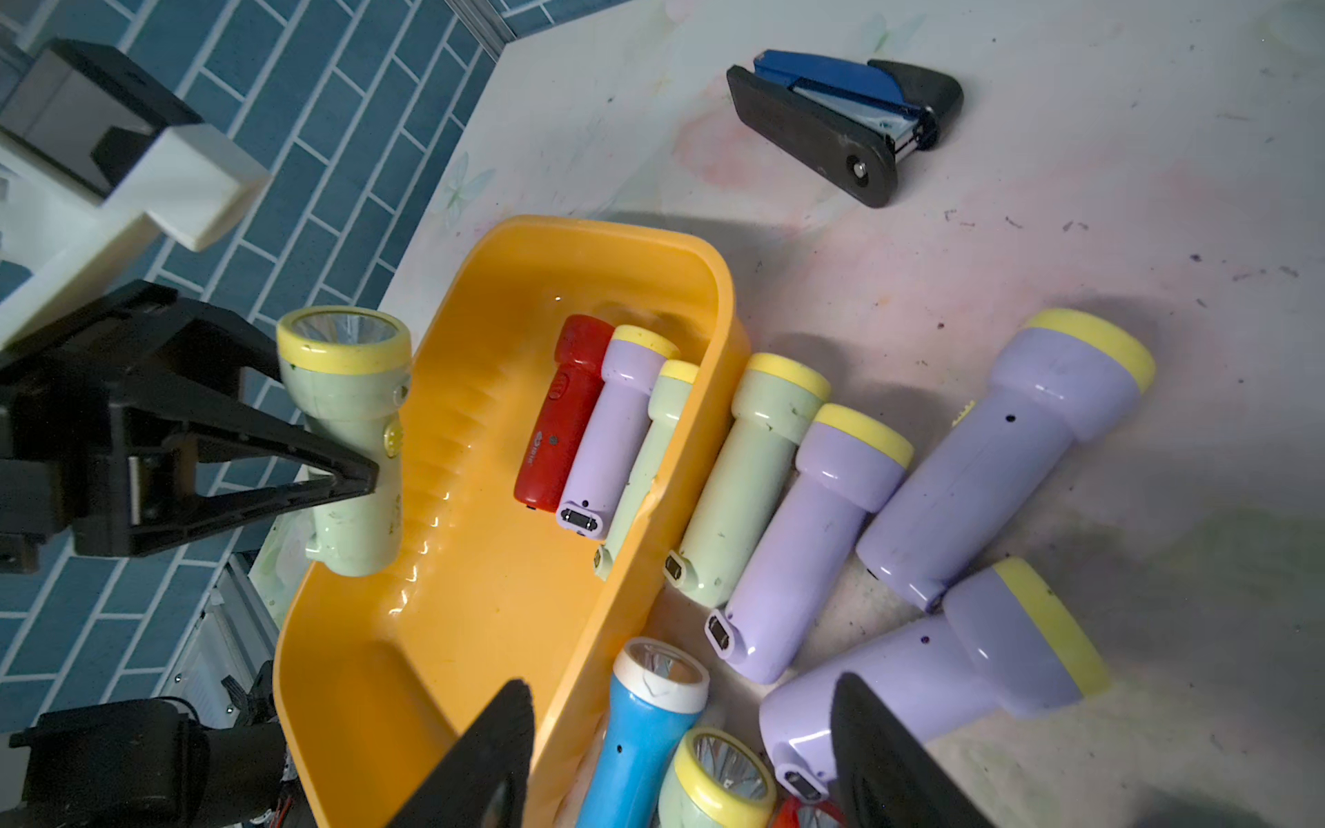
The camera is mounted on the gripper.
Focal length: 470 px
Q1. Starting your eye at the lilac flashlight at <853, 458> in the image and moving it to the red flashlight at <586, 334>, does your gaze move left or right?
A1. left

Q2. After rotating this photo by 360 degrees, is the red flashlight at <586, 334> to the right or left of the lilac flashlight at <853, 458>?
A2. left

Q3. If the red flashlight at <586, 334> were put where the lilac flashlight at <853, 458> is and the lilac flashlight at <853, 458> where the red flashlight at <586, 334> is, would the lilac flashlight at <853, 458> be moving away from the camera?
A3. yes

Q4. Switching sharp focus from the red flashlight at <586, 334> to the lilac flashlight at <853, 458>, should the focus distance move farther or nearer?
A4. nearer

